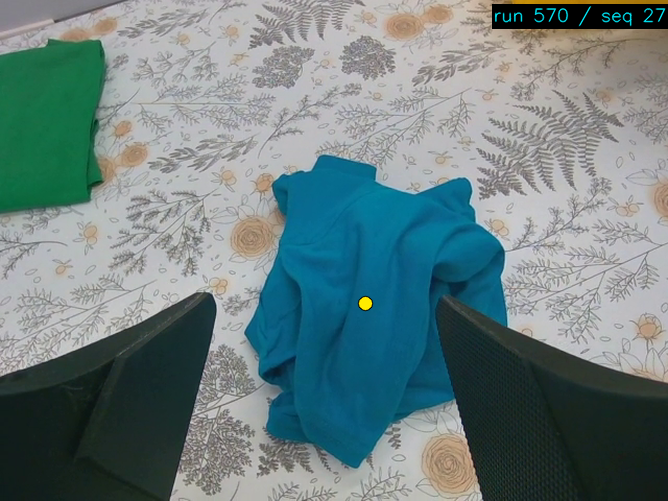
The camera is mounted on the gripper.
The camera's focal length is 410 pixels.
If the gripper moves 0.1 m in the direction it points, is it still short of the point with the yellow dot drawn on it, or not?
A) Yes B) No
B) No
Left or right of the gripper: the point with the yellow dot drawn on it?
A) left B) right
B) right
